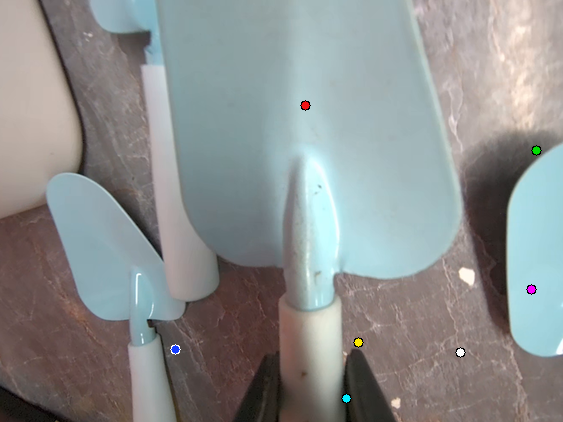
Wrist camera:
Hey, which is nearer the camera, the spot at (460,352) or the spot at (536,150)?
Weighing the spot at (460,352) against the spot at (536,150) for camera distance, the nearer is the spot at (536,150).
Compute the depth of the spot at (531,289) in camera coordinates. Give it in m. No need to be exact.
Along the camera's viewing axis, the spot at (531,289) is 0.11 m out.
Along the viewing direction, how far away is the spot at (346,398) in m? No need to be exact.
The camera's distance to the spot at (346,398) comes out to 0.08 m.
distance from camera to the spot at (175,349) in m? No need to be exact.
The camera depth at the spot at (175,349) is 0.19 m.
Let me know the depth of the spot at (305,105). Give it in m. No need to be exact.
Relative to the camera, the spot at (305,105) sits at a depth of 0.08 m.
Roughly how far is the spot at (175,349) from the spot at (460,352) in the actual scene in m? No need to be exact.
A string stretched from the spot at (175,349) to the spot at (460,352) would measure 0.17 m.
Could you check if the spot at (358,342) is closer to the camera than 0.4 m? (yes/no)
yes
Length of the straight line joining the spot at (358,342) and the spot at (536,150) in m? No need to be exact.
The distance of the spot at (358,342) from the spot at (536,150) is about 0.12 m.
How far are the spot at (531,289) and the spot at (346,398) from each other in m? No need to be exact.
As the crow flies, the spot at (531,289) to the spot at (346,398) is 0.09 m.
